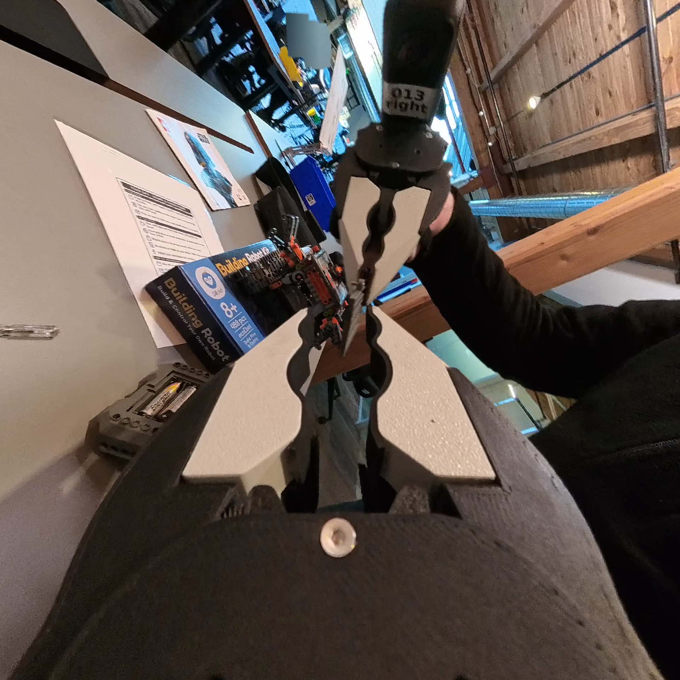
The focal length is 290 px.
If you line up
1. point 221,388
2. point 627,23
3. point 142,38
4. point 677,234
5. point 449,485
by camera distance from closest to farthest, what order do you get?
point 449,485
point 221,388
point 142,38
point 677,234
point 627,23

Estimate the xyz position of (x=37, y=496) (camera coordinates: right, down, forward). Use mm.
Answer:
(-206, 107, 194)

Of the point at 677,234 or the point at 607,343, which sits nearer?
the point at 607,343

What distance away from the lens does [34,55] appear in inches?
13.78

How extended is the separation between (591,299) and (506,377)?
3300mm

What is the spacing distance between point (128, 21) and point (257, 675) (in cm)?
340.2

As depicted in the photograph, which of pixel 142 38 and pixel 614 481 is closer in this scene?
pixel 614 481

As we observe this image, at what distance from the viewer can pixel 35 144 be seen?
0.945 ft

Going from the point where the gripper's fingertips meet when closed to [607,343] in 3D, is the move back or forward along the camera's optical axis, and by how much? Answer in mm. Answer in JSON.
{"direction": "forward", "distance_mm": 198}

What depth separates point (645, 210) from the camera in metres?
0.924

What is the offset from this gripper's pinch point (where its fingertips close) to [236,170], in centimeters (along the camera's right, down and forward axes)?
(-26.6, -41.8, 57.7)

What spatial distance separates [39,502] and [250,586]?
9.96 inches

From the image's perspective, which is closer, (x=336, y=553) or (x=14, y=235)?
(x=336, y=553)

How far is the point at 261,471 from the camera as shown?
65 mm

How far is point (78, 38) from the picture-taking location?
0.403m

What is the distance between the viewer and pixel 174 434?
7.2 centimetres

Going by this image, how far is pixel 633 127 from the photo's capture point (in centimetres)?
241.1

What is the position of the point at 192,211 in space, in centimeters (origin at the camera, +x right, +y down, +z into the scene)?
(-25.1, -21.8, 48.5)

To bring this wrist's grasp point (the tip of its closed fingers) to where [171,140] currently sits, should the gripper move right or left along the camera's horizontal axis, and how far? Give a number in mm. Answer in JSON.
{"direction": "left", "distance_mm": 302}

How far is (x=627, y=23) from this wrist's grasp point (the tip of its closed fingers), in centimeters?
424.2

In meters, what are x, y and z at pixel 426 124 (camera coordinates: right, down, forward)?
(0.071, -0.176, 0.233)

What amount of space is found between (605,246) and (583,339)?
0.935m

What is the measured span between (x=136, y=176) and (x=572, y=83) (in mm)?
4782

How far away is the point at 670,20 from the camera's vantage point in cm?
212.8

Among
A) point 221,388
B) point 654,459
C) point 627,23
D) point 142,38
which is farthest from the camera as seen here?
point 627,23

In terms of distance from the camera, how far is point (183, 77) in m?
0.669

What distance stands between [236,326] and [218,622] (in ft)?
1.168
